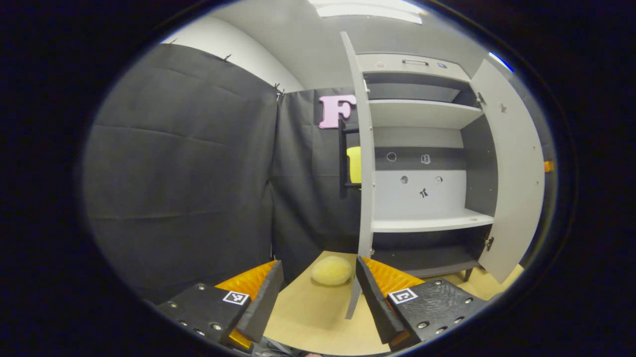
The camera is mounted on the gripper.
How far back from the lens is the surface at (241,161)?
0.838 metres.
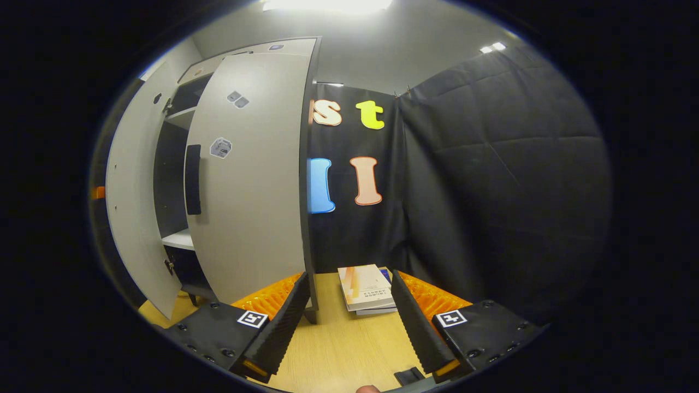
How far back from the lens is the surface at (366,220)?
1.043 metres.
